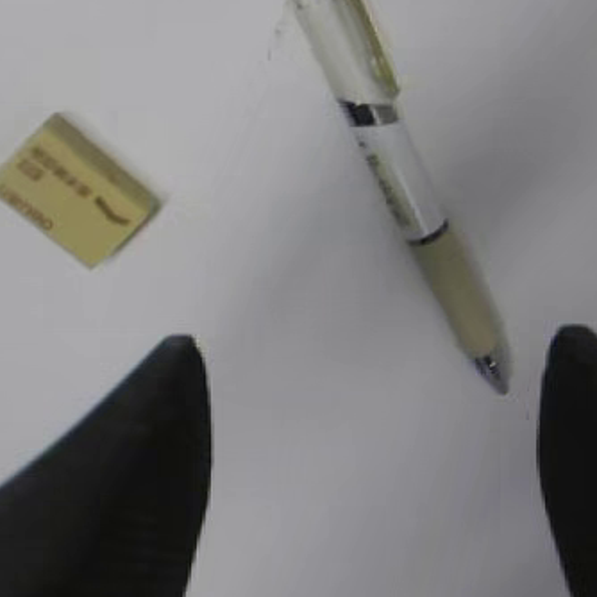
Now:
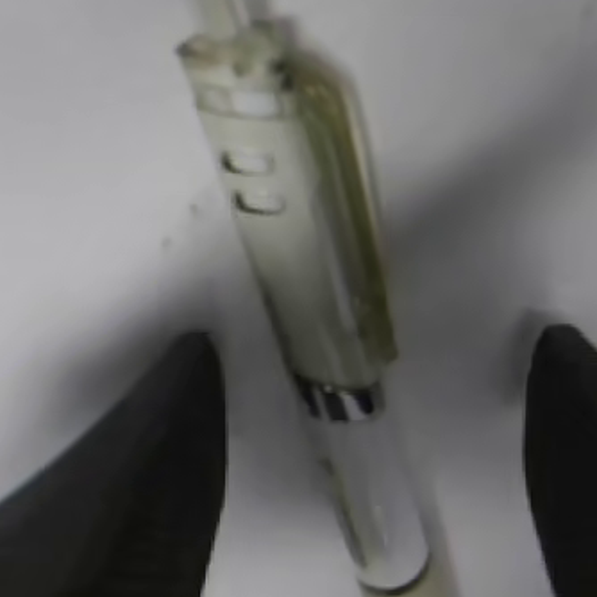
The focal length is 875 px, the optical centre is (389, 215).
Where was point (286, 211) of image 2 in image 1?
[320, 3]
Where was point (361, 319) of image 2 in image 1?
[371, 62]
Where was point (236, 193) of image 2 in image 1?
[296, 1]
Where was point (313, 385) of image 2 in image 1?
[352, 105]
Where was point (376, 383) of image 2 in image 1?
[389, 105]
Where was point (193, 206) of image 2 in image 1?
[277, 30]
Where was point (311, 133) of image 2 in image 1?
out of view
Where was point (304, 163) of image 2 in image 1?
out of view
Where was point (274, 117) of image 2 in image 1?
out of view
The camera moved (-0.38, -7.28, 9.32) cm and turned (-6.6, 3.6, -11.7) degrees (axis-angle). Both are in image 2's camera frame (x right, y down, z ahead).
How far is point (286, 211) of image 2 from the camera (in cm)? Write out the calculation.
Match in image 1: (320, 3)
Lens distortion: small
Corrected for the turn = (320, 3) rotated by (6.6, -3.6, 11.7) degrees = (318, -124)
Disparity in y = -124 - 211 = -335 px
Pixels from centre = -124 - 215 = -339 px
Depth = (focal length · move down - pixels from centre · move ahead) / disparity = (875 · (-7.28) - (-339) · 9.32) / (-335) = (-6370 - (-3159.48)) / (-335) = -3210.52 / (-335) = 9.6 cm
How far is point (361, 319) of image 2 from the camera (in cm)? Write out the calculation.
Match in image 1: (371, 62)
Lens distortion: small
Corrected for the turn = (371, 62) rotated by (6.6, -3.6, 11.7) degrees = (358, -50)
Disparity in y = -50 - 319 = -369 px
Pixels from centre = -50 - 215 = -265 px
Depth = (focal length · move down - pixels from centre · move ahead) / disparity = (875 · (-7.28) - (-265) · 9.32) / (-369) = (-6370 - (-2469.8)) / (-369) = -3900.2 / (-369) = 10.6 cm
